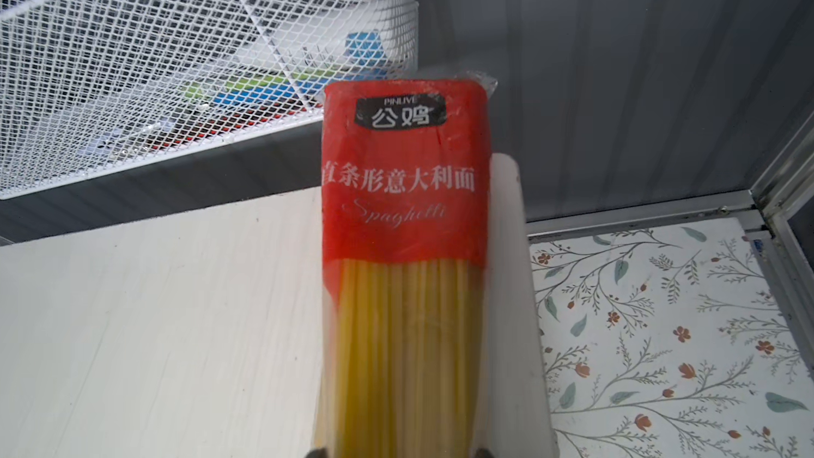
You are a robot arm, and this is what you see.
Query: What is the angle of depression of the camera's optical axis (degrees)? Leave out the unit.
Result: 53
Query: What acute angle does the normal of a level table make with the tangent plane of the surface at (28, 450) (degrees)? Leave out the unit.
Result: 90
